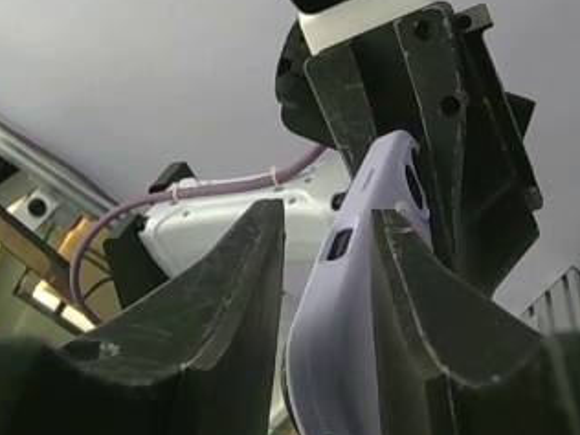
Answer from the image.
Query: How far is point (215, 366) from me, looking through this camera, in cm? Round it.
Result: Looks like 7 cm.
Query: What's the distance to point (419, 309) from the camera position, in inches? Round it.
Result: 4 in.
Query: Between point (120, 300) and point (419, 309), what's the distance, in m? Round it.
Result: I get 0.51 m.
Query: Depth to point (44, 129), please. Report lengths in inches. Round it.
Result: The depth is 36 in.
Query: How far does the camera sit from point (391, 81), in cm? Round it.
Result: About 29 cm from the camera.
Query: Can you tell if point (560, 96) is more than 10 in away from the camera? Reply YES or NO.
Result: YES.
